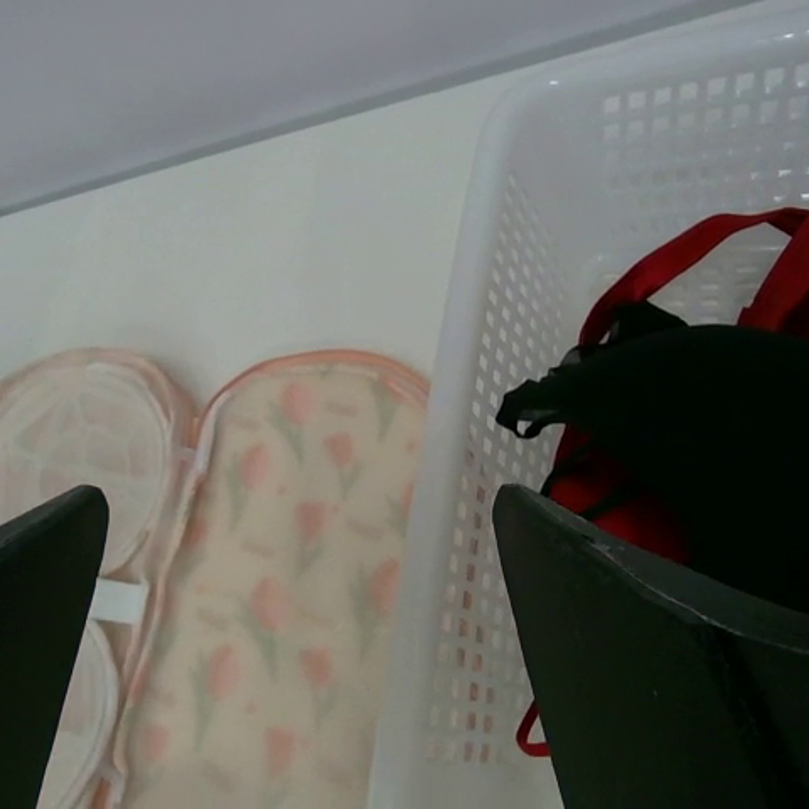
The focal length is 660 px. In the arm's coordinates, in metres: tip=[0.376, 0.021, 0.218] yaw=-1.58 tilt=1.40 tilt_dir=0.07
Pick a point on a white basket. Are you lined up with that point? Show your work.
White basket: at (605, 155)
Spot straight below the gripper: (420, 600)
Error right in the image ≈ 0.103 m
Error up in the image ≈ 0.207 m
Image right, in the arm's axes = (cos(yaw), sin(yaw)) = (cos(-1.58), sin(-1.58)) = (-0.009, -1.000)
Image up, in the arm's axes = (-sin(yaw), cos(yaw)) = (1.000, -0.009)
Move = error right * image right + error up * image up = 0.103 * (-0.009, -1.000) + 0.207 * (1.000, -0.009) = (0.206, -0.105) m
Target = tip + move = (0.376, 0.021) + (0.206, -0.105) = (0.582, -0.084) m
Distance to move = sqrt(0.206^2 + (-0.105)^2) = 0.231 m
Lined up (within 0.02 m)? 0.231 >= 0.02, so no
